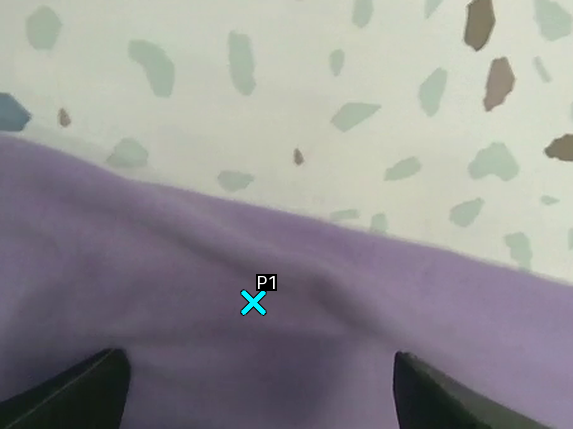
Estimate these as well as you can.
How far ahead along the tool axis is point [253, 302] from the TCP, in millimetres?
About 23 mm
